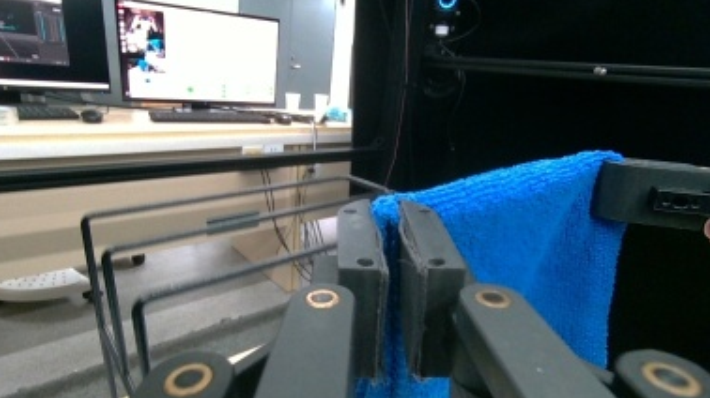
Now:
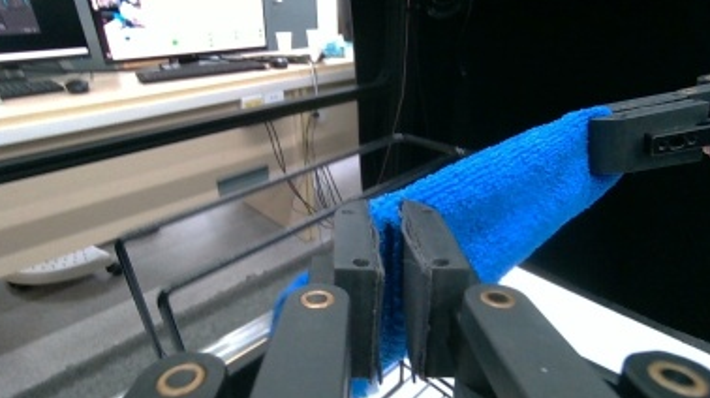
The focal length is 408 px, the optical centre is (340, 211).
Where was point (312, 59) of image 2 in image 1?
[315, 120]
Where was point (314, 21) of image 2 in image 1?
[327, 88]
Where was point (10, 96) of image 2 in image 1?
[27, 117]
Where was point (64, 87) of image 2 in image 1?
[80, 115]
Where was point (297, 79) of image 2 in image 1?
[298, 136]
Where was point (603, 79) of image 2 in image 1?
hidden
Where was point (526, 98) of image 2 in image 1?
hidden
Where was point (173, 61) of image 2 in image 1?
[186, 105]
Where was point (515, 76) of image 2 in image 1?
[498, 156]
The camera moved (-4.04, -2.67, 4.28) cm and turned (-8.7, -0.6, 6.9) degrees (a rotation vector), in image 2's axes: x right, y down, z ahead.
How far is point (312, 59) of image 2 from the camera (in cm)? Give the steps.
Match in image 1: (315, 120)
Lens distortion: small
With the camera's turn undone = (315, 120) rotated by (8.7, 0.6, -6.9) degrees = (303, 56)
Disparity in x = 303 - 312 = -9 px, too small to triangulate
Depth by eye ≈ 163.1 cm
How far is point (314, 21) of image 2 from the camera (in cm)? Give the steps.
Match in image 1: (327, 88)
Lens distortion: small
With the camera's turn undone = (327, 88) rotated by (8.7, 0.6, -6.9) degrees = (311, 19)
Disparity in x = 311 - 314 = -3 px, too small to triangulate
Depth by eye ≈ 482.4 cm
